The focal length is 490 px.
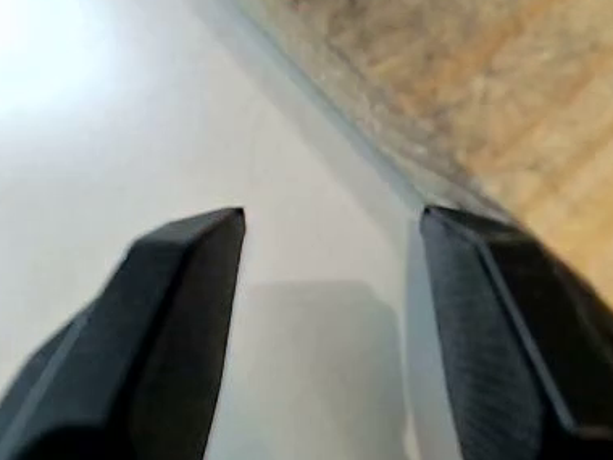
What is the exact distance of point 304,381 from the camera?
0.339 feet

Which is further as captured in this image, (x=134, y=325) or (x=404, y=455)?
(x=404, y=455)

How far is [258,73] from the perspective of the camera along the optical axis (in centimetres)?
13.7

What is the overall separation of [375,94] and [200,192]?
52 mm

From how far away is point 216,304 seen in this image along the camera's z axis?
0.081 meters

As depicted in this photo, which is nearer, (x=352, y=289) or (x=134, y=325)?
(x=134, y=325)

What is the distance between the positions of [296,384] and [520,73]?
0.077 metres

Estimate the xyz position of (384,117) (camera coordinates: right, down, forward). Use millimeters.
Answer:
(17, -24, 102)

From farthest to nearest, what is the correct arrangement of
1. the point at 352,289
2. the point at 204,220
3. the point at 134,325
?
the point at 352,289
the point at 204,220
the point at 134,325

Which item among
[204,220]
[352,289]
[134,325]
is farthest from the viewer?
[352,289]

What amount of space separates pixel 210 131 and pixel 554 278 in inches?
3.79

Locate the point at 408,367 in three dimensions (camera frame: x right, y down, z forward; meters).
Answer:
(0.021, 0.028, 0.102)

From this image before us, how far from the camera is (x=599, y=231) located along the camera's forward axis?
80mm

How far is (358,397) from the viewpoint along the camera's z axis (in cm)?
10.1

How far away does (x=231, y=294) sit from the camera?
0.277ft

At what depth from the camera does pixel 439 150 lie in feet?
0.301

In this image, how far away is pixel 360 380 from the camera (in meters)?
0.102

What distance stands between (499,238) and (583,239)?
1.9 cm

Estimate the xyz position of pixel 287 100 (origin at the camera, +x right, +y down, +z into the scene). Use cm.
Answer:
(-0.5, -3.5, 13.2)

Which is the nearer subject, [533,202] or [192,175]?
[533,202]

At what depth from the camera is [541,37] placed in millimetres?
94

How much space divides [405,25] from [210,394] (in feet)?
0.264
